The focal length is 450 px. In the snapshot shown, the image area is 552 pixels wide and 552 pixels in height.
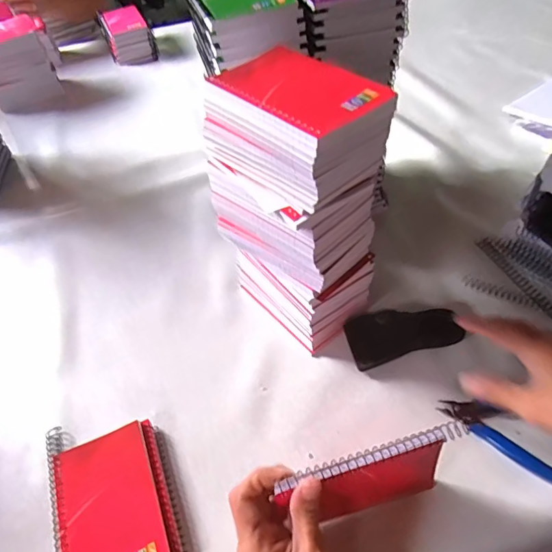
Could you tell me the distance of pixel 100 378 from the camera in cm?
48.4

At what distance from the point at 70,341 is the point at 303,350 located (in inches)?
10.90

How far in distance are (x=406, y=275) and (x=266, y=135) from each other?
0.286 metres

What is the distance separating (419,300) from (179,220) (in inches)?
13.52

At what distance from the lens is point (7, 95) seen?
85.0cm

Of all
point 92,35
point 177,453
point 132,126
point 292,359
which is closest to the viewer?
point 177,453

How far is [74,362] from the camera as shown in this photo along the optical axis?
50.2 cm

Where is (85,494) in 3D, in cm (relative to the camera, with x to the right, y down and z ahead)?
(-16.5, 18.9, 38.6)

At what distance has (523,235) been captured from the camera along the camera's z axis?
1.743 ft

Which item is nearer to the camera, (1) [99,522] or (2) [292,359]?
(1) [99,522]

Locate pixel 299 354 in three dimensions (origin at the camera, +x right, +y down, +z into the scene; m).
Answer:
(0.025, 0.084, 0.477)

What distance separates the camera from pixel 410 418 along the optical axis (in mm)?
416

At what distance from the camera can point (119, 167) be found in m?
0.737

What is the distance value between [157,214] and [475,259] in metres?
0.433

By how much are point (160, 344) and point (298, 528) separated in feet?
0.880

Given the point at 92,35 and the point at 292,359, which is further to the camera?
the point at 92,35

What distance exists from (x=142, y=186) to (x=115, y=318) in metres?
0.251

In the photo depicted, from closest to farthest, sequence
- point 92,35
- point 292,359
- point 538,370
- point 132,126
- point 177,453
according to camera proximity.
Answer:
1. point 538,370
2. point 177,453
3. point 292,359
4. point 132,126
5. point 92,35

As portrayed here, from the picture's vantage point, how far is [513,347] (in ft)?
1.176

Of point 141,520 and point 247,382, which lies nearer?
point 141,520

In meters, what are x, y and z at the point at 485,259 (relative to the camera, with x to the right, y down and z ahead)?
(0.251, -0.020, 0.532)

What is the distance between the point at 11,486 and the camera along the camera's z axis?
1.345ft

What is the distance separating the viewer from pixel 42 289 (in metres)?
0.585
